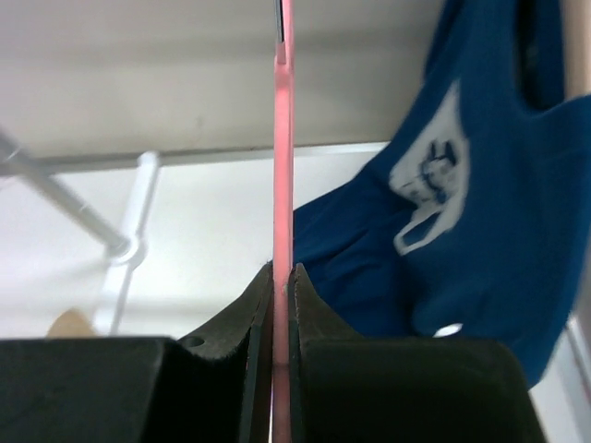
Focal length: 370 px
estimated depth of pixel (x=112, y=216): 62.2 centimetres
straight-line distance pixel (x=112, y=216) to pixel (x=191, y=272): 19.1 centimetres
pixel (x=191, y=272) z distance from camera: 55.6 centimetres
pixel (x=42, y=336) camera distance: 53.4 centimetres
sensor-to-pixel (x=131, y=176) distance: 65.9 centimetres
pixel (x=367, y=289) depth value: 48.7 centimetres
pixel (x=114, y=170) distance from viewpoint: 67.1 centimetres
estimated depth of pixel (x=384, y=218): 54.1 centimetres
